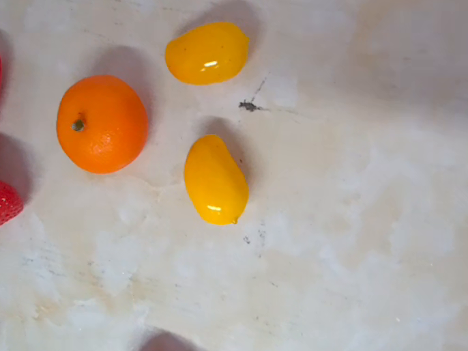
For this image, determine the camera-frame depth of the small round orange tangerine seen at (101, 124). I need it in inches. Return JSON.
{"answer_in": 8.1}
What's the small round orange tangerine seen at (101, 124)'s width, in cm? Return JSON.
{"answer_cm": 4.1}
